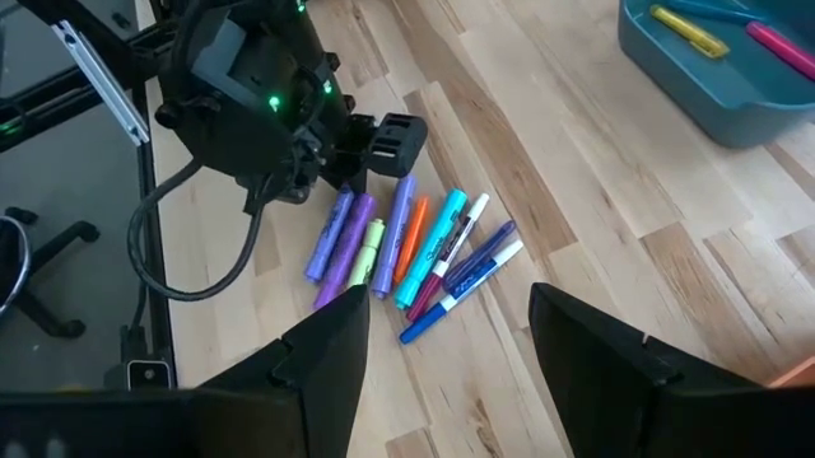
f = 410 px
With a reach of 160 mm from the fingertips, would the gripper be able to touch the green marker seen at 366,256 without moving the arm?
No
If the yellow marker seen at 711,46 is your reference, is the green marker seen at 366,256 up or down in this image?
Down
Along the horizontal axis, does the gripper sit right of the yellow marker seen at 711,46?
No
